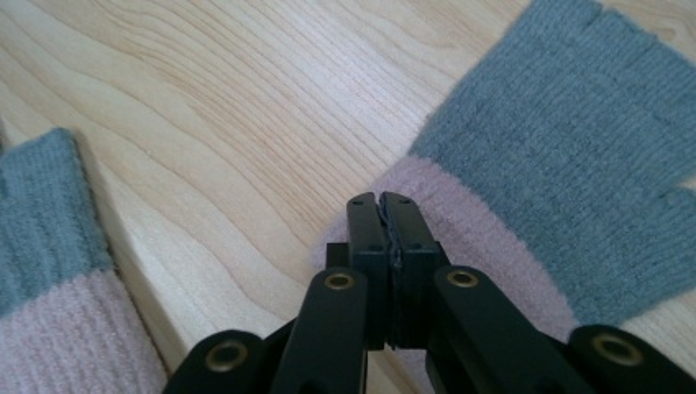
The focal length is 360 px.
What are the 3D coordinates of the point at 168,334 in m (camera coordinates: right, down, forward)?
(-0.064, 0.049, 0.127)

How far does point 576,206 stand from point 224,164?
0.410 feet

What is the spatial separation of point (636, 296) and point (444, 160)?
0.218 ft

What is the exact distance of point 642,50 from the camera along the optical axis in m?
0.14

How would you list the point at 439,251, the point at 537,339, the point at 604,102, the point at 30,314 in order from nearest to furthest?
the point at 537,339 < the point at 439,251 < the point at 30,314 < the point at 604,102

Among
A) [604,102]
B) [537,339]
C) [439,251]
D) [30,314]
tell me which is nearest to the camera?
[537,339]

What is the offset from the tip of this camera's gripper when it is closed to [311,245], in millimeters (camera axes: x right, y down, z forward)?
(-22, 11, 19)

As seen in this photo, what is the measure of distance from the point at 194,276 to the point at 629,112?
175 millimetres

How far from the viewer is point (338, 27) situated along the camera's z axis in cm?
15.4

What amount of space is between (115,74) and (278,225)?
100 millimetres

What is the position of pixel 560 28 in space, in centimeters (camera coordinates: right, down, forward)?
(8.7, -6.9, 14.5)

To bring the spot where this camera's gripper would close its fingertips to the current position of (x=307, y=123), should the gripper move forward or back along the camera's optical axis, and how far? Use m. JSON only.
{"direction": "forward", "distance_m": 0.031}

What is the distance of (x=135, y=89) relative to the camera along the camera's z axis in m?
0.15

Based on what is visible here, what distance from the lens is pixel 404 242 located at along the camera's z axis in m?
0.08

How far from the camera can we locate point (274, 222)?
134 mm

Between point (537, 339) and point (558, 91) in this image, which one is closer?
point (537, 339)

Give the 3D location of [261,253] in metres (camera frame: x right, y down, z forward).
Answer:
(-0.032, 0.021, 0.132)

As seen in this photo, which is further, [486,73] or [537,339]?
[486,73]

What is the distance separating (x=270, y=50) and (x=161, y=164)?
6.6 cm

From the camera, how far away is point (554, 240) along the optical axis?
108 millimetres

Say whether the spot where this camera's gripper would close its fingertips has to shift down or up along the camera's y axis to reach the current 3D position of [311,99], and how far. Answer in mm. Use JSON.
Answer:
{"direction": "up", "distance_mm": 46}

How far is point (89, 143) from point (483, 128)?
157 millimetres

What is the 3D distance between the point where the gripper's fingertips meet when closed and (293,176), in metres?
0.04

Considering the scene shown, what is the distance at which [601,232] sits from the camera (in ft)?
0.35

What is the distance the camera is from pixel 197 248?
0.13 metres

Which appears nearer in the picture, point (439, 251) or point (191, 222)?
point (439, 251)

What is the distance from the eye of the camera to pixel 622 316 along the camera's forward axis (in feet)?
0.32
